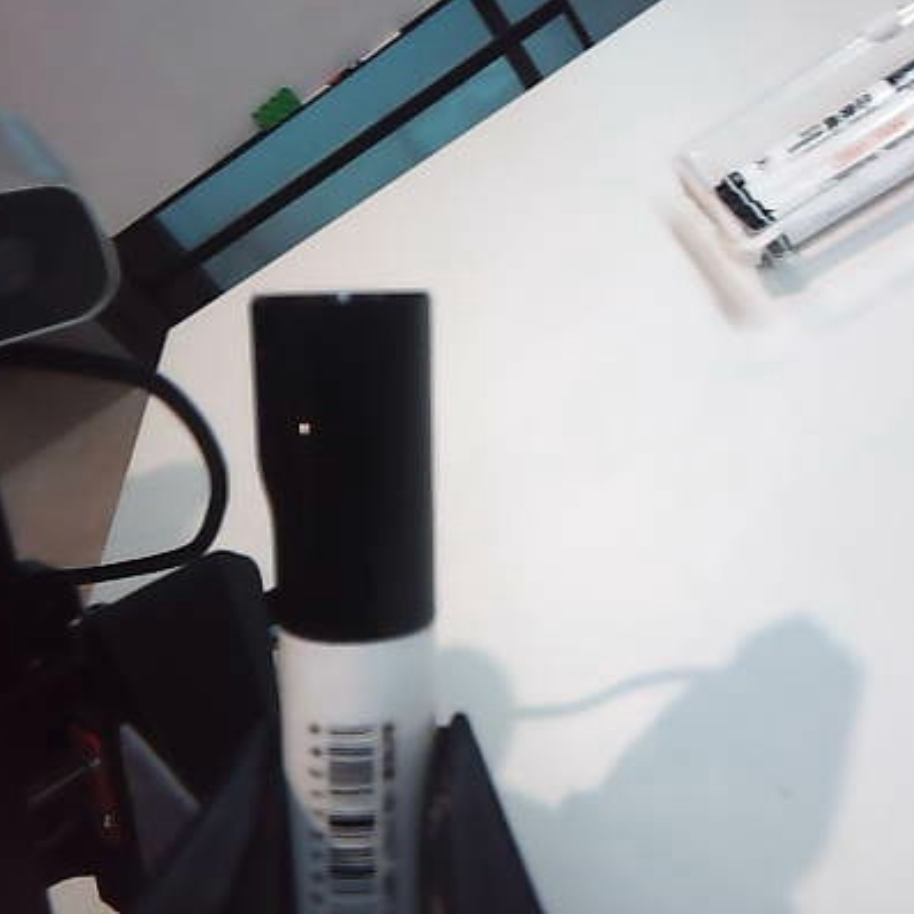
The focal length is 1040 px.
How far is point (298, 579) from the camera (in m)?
0.091
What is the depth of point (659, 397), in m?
0.400
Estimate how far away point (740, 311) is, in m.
0.410
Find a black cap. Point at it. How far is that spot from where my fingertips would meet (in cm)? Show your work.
Where the fingertips would meet: at (366, 765), depth ≈ 9.6 cm
Black cap: at (341, 355), depth ≈ 8.8 cm
Ahead = object depth − fingertip depth = 8.8 − 9.6 = -0.8 cm
Right of the fingertips ≈ -0.1 cm
Down from the fingertips ≈ -3.7 cm
Total distance = √(ahead² + right² + down²) = √((-0.8)² + (-0.1)² + (-3.7)²) = 3.8 cm
